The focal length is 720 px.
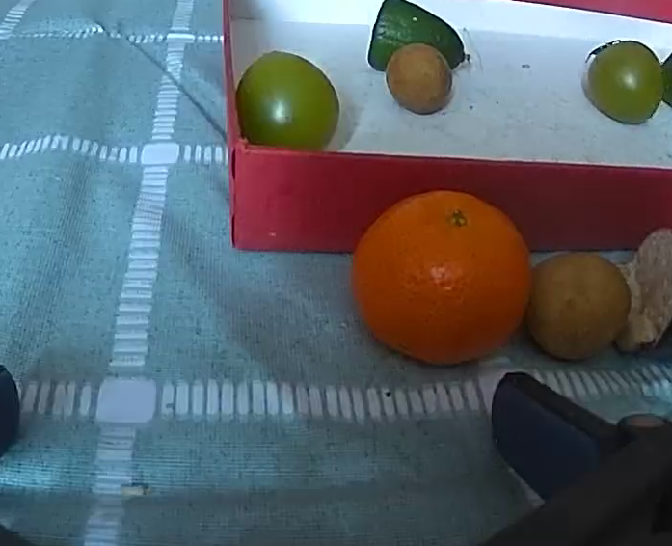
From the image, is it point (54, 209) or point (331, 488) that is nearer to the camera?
point (331, 488)

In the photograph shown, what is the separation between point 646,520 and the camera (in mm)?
83

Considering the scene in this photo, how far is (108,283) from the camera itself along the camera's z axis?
0.610 feet

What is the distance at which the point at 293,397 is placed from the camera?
0.164m

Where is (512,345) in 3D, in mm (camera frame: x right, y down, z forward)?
(46, 19, 185)

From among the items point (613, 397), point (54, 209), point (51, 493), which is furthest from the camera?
point (54, 209)

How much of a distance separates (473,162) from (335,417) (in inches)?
3.12

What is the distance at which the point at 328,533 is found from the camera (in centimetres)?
13.8

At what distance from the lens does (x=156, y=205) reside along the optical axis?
214 mm

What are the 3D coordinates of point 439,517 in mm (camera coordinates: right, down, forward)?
(22, 51, 144)

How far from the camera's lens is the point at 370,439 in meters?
0.158

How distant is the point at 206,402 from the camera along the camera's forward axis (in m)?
0.159

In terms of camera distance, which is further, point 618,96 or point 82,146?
point 618,96

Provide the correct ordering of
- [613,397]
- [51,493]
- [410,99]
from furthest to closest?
[410,99]
[613,397]
[51,493]

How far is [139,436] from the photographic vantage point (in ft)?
0.490

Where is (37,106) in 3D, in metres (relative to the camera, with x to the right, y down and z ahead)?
(-0.114, -0.063, 0.254)

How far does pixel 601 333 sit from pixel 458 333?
0.128 feet

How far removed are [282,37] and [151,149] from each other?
0.109m

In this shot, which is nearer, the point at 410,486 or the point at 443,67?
the point at 410,486

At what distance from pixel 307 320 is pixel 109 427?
0.059 meters

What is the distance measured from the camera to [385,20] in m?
0.280

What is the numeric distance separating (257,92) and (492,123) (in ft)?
0.340

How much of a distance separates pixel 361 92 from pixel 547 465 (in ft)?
0.645
